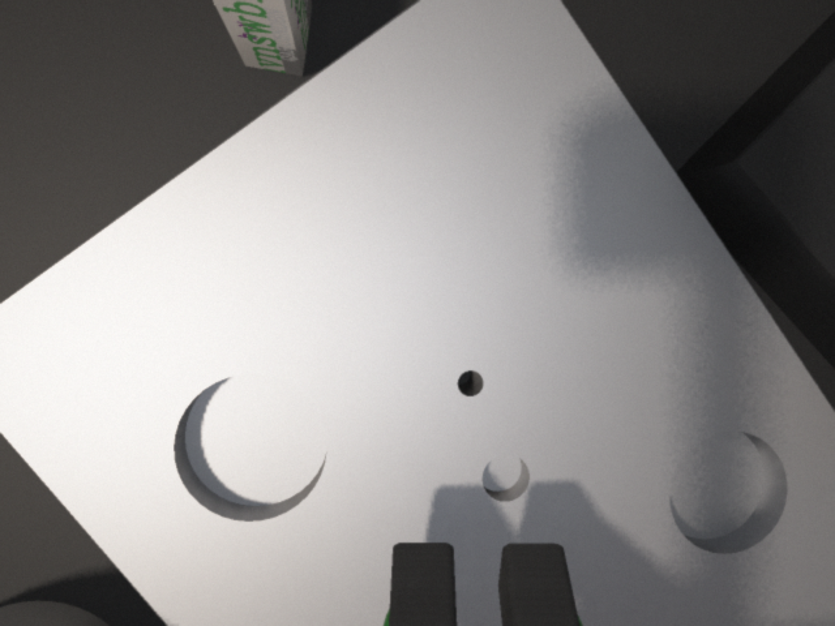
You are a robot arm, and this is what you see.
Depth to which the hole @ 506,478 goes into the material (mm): 7
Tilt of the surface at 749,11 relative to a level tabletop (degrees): 0
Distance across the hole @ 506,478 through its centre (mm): 11
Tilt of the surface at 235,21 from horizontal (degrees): 90
